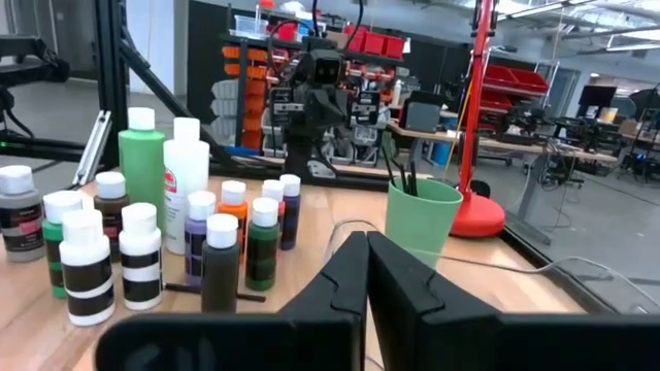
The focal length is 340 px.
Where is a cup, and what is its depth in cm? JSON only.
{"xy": [420, 215], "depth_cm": 36.3}
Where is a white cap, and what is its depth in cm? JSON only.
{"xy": [221, 222], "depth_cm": 29.8}
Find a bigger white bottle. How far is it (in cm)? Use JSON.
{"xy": [187, 149], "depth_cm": 37.3}
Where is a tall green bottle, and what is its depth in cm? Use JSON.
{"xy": [140, 139], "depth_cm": 38.6}
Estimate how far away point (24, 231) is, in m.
0.347
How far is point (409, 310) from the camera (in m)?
0.063
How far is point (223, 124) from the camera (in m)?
2.700
